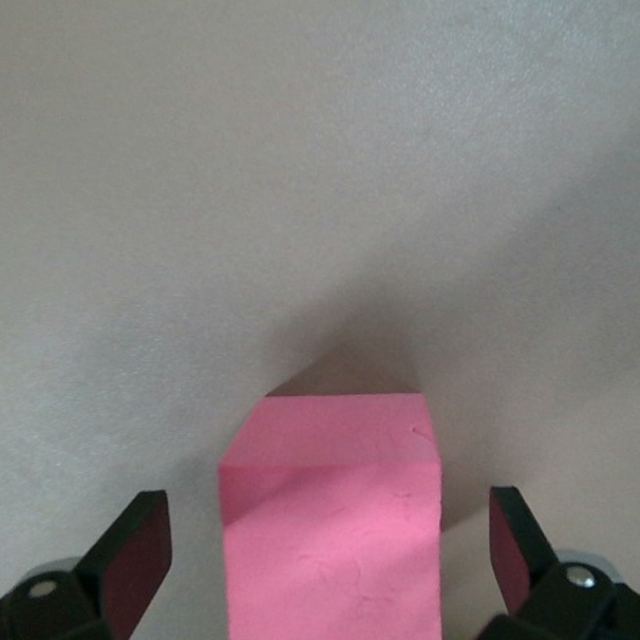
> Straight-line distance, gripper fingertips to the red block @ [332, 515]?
around 1.7 cm
